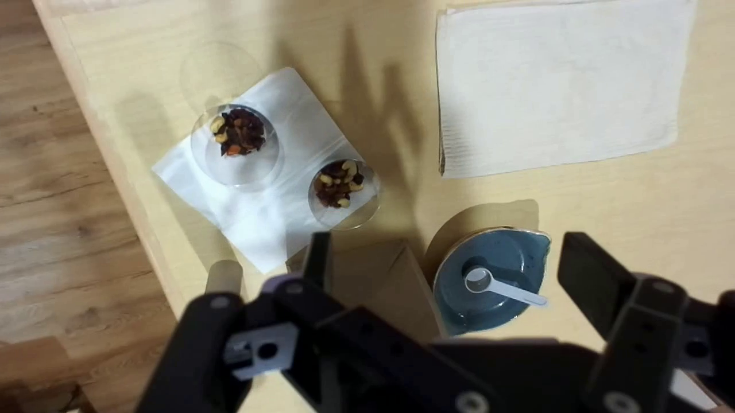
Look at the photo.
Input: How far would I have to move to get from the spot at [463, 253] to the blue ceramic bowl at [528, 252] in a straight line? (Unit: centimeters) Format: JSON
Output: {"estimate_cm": 10.7}
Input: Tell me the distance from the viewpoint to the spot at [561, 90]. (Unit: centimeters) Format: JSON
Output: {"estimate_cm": 56.7}
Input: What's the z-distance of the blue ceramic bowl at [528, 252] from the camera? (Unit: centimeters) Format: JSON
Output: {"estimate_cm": 64.4}
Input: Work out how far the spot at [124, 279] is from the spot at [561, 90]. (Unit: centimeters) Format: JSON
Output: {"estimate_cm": 137.8}
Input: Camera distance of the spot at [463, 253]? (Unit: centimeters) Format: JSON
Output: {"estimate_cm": 62.3}
